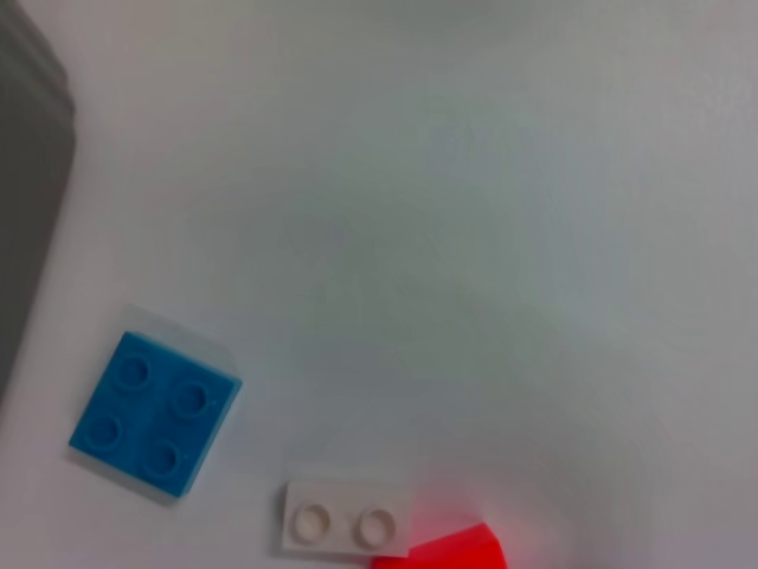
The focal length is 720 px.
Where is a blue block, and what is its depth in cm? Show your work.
Position in the image: (153, 413)
Opposite edges: (120, 483), (185, 353)
Size in the image = sqrt((185 - 120)**2 + (483 - 353)**2) = 145 px
Real size ~ 3.8 cm
Distance from the camera = focal length * real size / size in the image = 720 * 3.8 / 145 = 18.9 cm
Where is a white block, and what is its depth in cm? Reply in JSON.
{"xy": [347, 517], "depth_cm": 18.0}
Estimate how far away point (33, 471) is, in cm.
18.7
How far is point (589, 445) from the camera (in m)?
0.19
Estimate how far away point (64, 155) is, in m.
0.18
